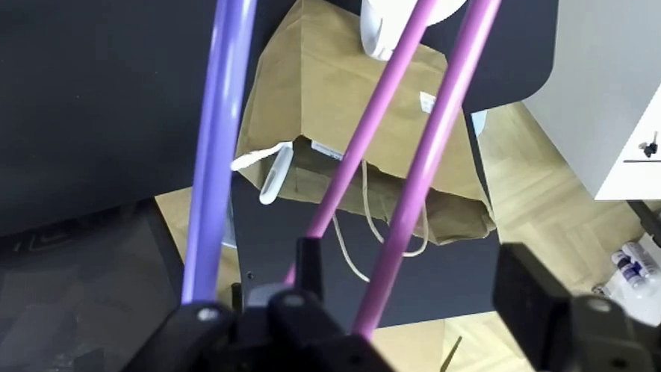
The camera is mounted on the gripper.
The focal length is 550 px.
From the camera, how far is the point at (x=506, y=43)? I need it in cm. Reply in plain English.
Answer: Looks like 82.8 cm.
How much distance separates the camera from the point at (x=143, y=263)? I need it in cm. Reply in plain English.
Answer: I'd estimate 100.6 cm.
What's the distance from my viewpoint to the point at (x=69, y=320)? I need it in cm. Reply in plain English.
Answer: It's 100.3 cm away.
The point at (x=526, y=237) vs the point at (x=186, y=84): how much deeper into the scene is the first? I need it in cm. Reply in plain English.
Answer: Roughly 143.6 cm.
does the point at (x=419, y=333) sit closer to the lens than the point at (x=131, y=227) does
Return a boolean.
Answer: false
